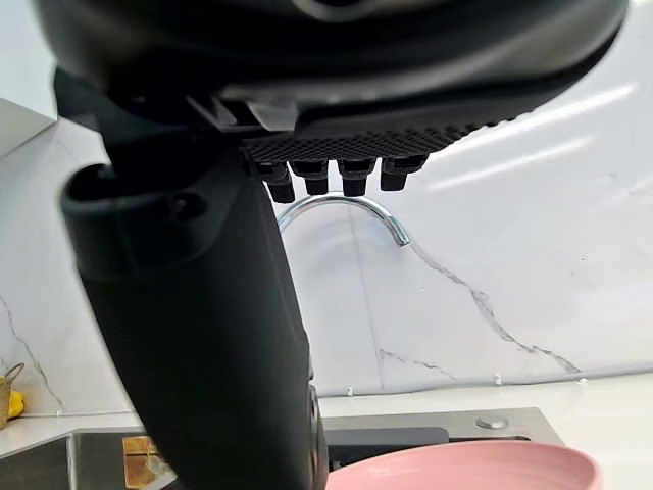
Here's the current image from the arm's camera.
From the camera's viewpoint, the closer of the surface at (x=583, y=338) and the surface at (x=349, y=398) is the surface at (x=583, y=338).
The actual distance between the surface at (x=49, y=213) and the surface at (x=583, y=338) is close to 115.2 centimetres.
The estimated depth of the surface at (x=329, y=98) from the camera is 5.0 centimetres.
